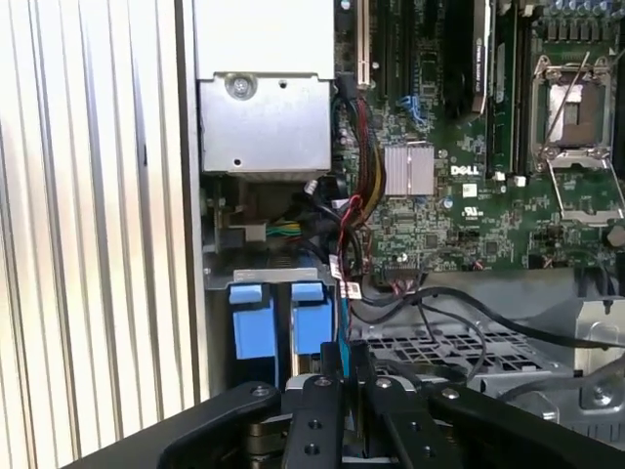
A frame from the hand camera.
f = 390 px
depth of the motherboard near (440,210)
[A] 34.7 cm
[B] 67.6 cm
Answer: [A] 34.7 cm
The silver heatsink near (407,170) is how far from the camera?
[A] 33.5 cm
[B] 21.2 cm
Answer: [A] 33.5 cm
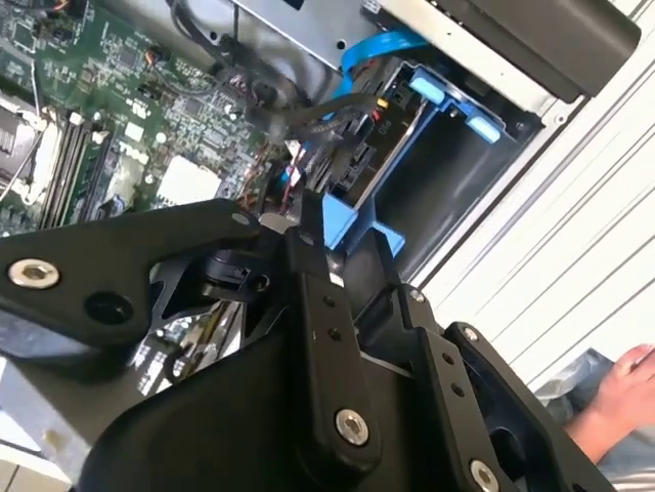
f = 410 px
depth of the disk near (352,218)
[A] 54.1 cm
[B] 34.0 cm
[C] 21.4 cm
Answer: [C] 21.4 cm
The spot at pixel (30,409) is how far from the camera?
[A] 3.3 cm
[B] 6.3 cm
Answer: [B] 6.3 cm
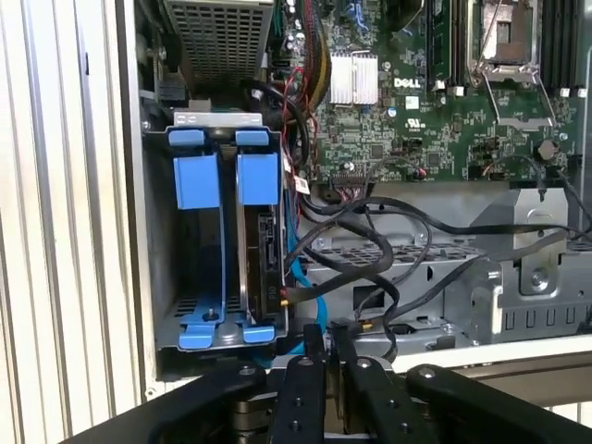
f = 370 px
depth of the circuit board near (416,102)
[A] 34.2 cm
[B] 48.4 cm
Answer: [A] 34.2 cm
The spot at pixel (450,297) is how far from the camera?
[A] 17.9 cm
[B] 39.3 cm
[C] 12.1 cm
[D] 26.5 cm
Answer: [D] 26.5 cm
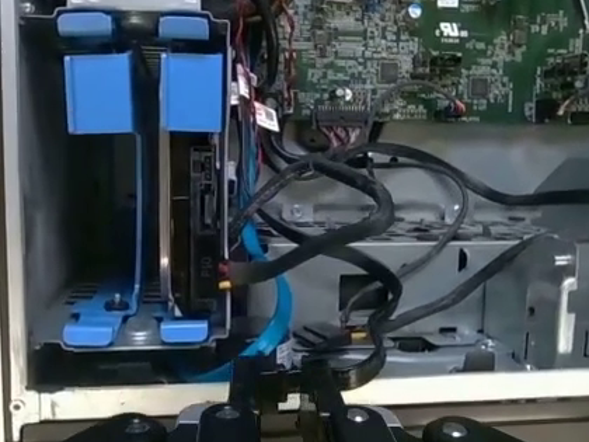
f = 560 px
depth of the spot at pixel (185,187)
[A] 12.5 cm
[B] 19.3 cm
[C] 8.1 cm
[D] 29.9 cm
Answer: [B] 19.3 cm
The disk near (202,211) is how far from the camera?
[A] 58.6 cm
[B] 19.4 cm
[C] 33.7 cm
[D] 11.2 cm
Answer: [B] 19.4 cm
